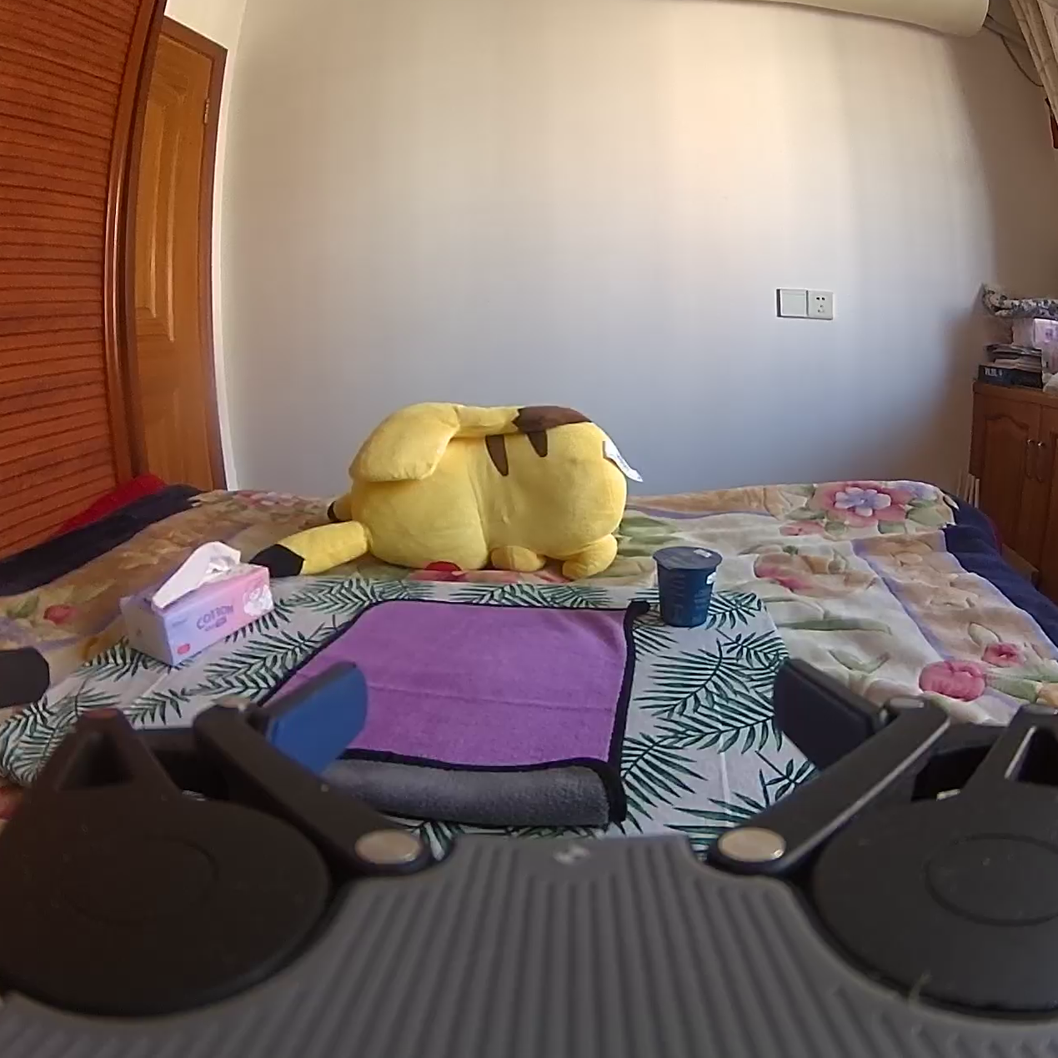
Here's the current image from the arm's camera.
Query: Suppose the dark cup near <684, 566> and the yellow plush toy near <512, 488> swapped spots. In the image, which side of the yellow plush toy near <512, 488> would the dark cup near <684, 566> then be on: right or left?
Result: left
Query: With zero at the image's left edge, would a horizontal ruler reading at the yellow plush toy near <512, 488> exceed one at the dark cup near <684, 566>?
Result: no
